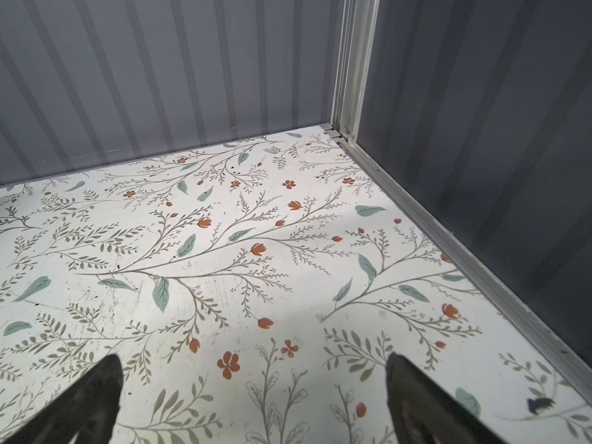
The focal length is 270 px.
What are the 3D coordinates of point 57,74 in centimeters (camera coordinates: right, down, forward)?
(-32.8, -19.0, 31.7)

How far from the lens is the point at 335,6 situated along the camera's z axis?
0.40 m

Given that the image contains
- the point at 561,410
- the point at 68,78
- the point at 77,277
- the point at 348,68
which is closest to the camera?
the point at 561,410

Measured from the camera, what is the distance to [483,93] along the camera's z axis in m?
0.28

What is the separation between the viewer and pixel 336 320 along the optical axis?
8.68 inches

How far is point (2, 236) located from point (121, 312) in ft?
0.69

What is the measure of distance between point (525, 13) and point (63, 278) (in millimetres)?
455

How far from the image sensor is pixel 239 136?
1.541 feet

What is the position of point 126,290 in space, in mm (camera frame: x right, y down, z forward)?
(-159, 60, 229)

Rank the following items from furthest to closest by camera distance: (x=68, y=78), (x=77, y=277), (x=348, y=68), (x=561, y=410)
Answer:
1. (x=348, y=68)
2. (x=68, y=78)
3. (x=77, y=277)
4. (x=561, y=410)

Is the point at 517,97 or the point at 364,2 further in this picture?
the point at 364,2

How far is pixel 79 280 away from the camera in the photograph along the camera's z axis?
234 mm

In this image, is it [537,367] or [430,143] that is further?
[430,143]

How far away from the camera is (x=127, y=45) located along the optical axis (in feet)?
1.08

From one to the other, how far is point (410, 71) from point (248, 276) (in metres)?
0.31

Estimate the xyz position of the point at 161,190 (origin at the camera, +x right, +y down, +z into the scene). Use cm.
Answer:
(-18.2, -4.0, 33.4)

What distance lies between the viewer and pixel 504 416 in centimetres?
18.5

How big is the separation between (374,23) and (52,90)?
0.46 m

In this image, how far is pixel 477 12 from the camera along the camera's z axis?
0.27 meters

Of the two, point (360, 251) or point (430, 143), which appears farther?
point (430, 143)

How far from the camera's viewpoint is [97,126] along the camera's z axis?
14.74 inches

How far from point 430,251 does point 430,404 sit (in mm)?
212

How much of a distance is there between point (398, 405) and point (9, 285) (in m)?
0.34
